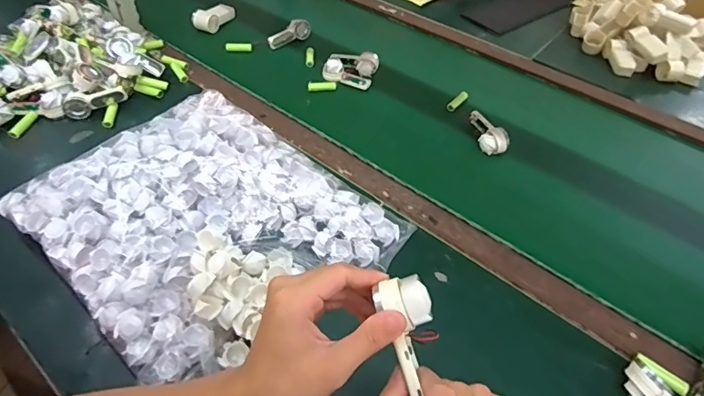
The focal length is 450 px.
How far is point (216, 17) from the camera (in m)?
0.952
